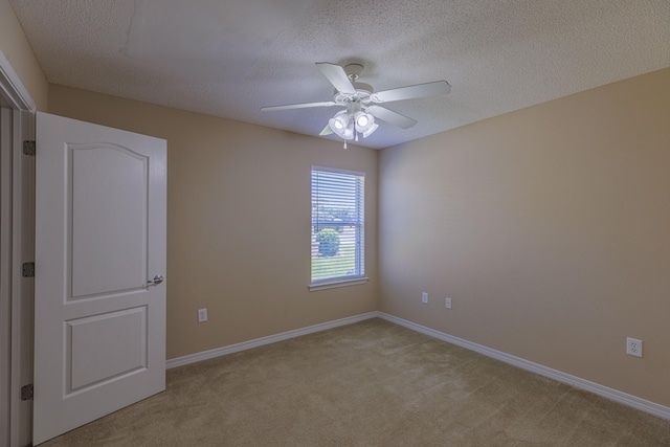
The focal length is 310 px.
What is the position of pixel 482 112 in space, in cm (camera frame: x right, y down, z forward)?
(143, -108, 301)

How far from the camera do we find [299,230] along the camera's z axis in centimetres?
372

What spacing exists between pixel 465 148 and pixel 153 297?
3321 millimetres

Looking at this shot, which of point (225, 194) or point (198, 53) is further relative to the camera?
point (225, 194)

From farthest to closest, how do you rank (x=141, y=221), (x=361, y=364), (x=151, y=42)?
(x=361, y=364), (x=141, y=221), (x=151, y=42)

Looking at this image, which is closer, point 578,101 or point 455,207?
point 578,101

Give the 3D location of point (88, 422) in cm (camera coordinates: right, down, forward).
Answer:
(-166, 134, 208)

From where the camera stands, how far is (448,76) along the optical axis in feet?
7.55

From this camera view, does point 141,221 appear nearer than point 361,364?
Yes

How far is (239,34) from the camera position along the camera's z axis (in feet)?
5.80

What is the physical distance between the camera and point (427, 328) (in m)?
3.78

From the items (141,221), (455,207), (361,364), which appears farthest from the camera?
(455,207)

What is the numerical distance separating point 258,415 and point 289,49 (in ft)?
8.06

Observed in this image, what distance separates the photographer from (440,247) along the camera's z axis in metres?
3.64

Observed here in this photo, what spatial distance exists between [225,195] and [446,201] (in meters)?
2.44

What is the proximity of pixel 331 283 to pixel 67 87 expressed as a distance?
315 cm

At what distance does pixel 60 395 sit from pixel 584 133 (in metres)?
4.24

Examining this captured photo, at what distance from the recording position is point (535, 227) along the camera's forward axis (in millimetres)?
2826

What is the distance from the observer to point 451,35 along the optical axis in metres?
1.79

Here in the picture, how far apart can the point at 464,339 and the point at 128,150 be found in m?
3.64

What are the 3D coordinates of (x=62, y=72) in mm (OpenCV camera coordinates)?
(-1971, -1089, 2234)

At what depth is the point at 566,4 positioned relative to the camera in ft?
5.05

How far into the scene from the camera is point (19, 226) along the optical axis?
6.09 ft
